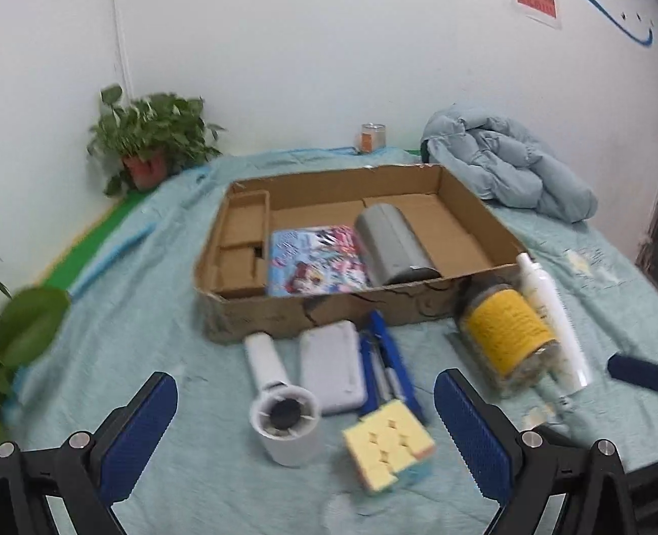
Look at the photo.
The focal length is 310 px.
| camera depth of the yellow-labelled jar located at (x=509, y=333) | 29.3 centimeters |
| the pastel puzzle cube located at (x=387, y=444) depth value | 22.3 centimeters |
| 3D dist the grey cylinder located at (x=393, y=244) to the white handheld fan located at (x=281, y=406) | 24.8 centimeters |
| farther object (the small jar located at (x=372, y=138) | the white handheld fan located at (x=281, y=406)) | the small jar |
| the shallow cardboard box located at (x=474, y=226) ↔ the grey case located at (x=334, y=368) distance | 39.7 centimeters |
